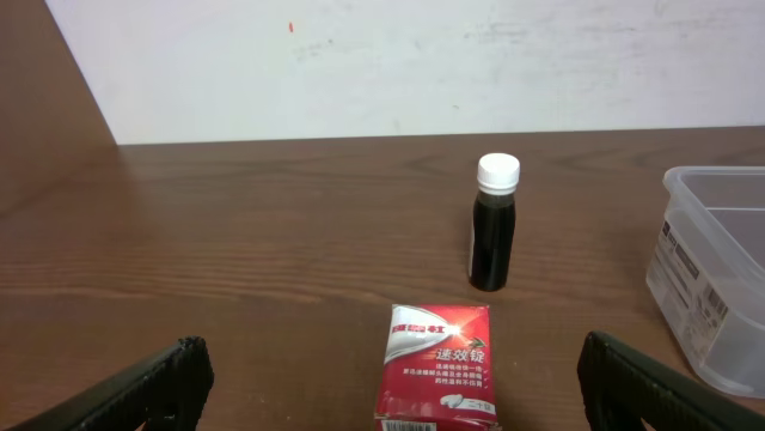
Suppose two copies of the container at column 705, row 280 slid sideways at the same speed in opposite directions. Which way, right or left, is the one that exits the photo last going?
Options: left | right
=> left
To get the white cap at column 497, row 165 closer to the gripper, should someone slide it right or left in the camera image?
Options: left | right
=> left
